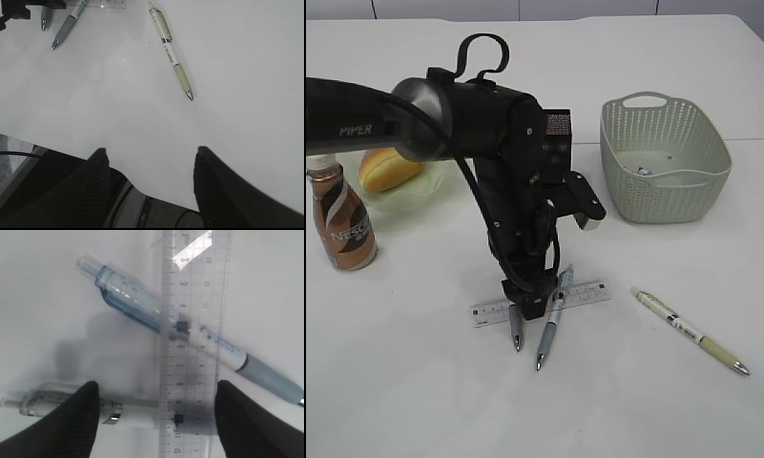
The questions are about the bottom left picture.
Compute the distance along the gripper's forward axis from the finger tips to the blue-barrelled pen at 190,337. About 0.2 inches
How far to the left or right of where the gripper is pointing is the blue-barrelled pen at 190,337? Right 0.6 inches
